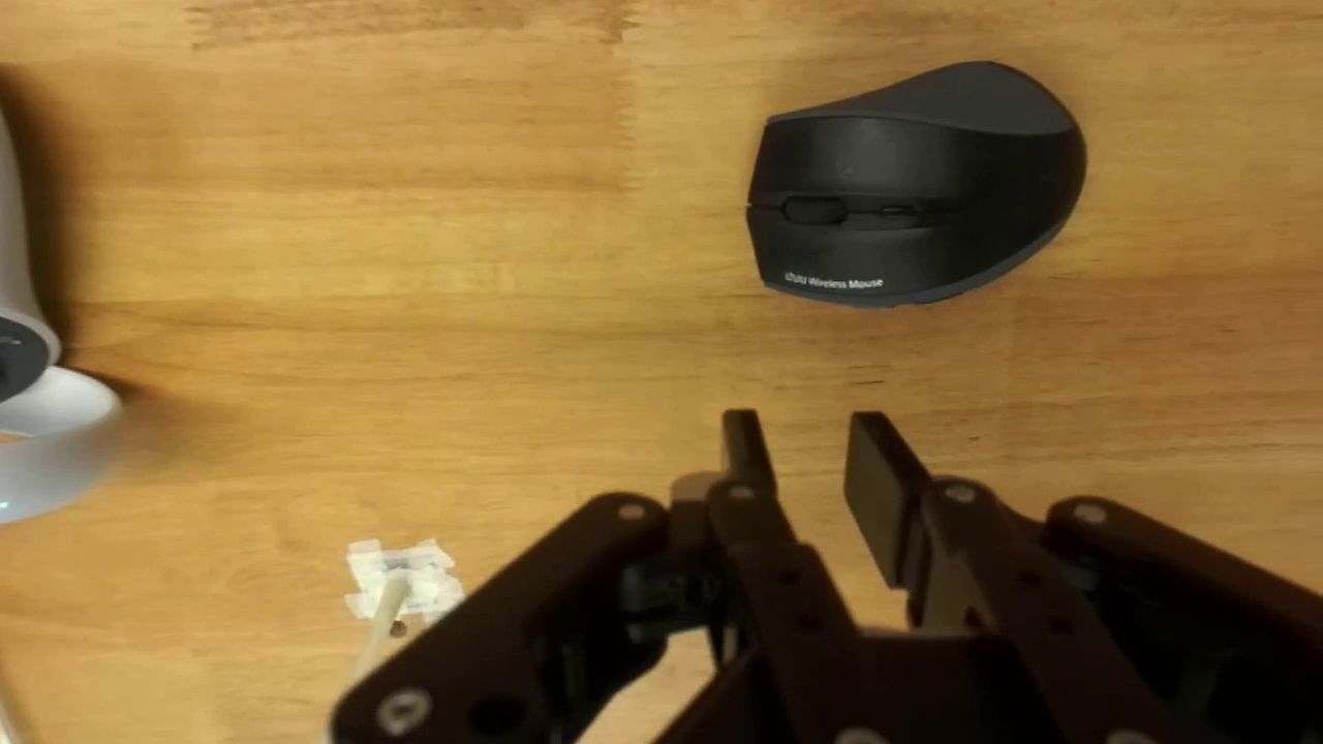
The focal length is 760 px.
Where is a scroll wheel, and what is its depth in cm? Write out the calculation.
Location: (810, 210)
Edges: (783, 211), (847, 211)
Span in pixels = 847 − 783 = 64 px
Actual span ≈ 1.9 cm
Distance = focal length × actual span ÷ span in pixels = 760 × 1.9 ÷ 64 = 22.6 cm
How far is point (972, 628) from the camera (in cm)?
10.1
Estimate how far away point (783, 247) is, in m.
0.234
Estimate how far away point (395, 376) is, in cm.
27.4
